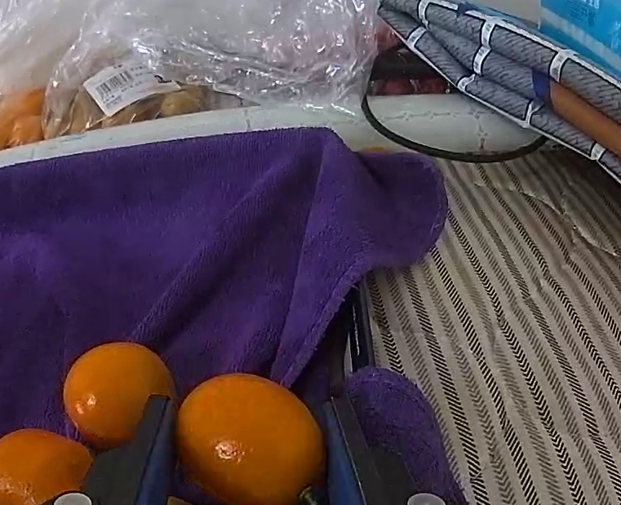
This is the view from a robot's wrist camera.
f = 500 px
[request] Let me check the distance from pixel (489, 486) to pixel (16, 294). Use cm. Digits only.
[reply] 20.4
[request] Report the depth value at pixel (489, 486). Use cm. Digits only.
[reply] 13.5
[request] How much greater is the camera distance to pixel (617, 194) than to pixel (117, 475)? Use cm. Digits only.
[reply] 16.0
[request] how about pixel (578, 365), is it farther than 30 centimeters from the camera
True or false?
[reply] False
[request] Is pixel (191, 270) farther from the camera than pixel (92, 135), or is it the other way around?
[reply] pixel (92, 135)
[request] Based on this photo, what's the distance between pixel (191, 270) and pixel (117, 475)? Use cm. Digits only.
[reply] 11.1
